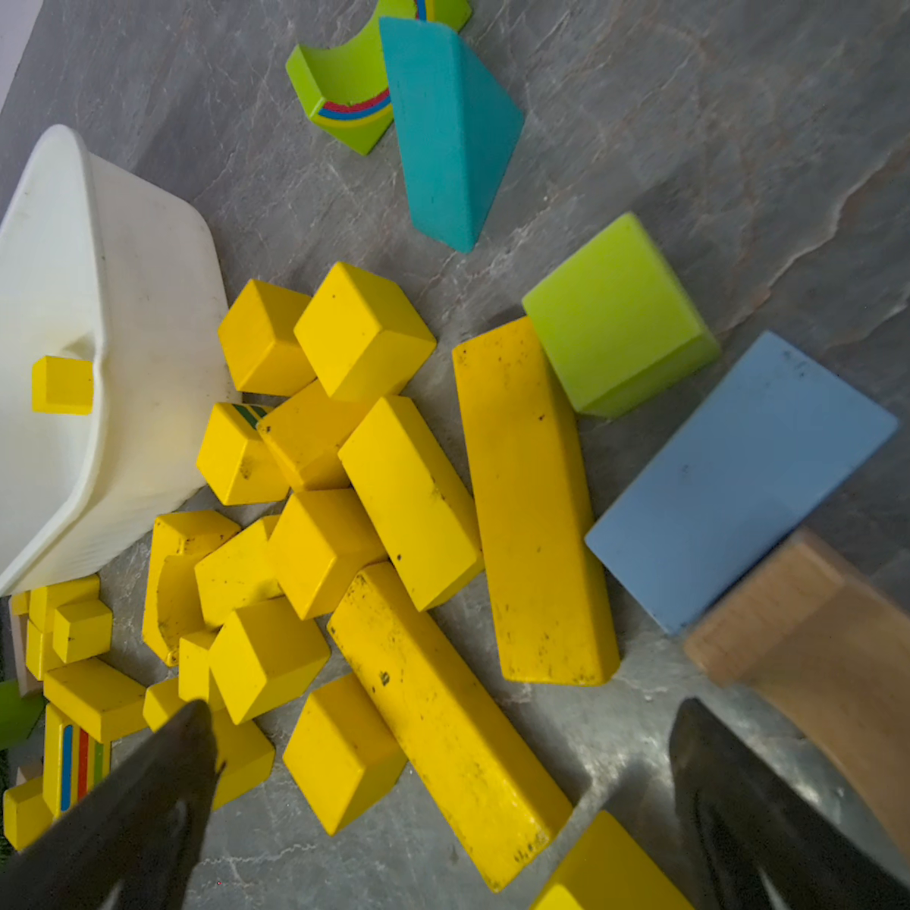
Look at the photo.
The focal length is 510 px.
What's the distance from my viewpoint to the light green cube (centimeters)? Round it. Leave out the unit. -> 11
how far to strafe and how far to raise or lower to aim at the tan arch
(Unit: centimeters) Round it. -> 8 to the right, then 0 up
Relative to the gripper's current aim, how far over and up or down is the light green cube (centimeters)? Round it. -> 4 to the right, then 6 up
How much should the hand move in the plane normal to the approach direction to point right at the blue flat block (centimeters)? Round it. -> 6 to the right, then 3 up
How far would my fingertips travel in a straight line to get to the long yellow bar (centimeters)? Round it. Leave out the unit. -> 7
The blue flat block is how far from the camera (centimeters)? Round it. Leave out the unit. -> 11
